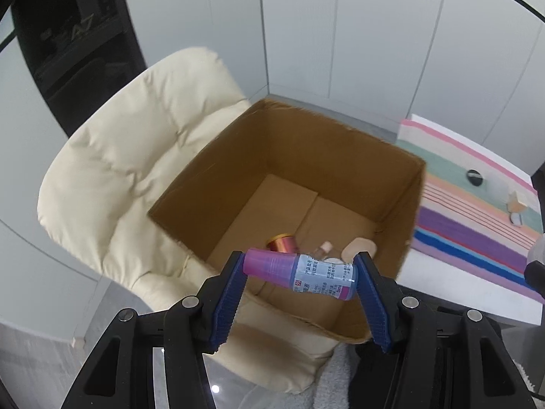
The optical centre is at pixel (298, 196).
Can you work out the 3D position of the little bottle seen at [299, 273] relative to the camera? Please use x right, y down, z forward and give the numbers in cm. (0.1, 3.4, 10.2)
